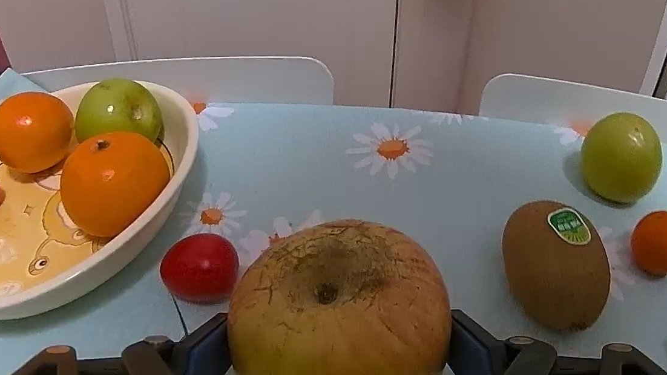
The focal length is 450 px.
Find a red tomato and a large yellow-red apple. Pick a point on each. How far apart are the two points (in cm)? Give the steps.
Red tomato: at (200, 268), depth ≈ 18.0 cm
Large yellow-red apple: at (333, 362), depth ≈ 10.8 cm
Gap in the image plane ≈ 5.8 cm
Depth gap = 18.0 − 10.8 = 7.2 cm
Total distance = √(gap in the image plane² + depth gap²) = √(5.8² + 7.2²) = 9.2 cm
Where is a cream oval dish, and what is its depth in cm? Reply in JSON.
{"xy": [43, 308], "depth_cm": 16.4}
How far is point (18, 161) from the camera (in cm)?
22.6
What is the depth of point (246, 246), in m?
0.219
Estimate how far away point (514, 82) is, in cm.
28.5
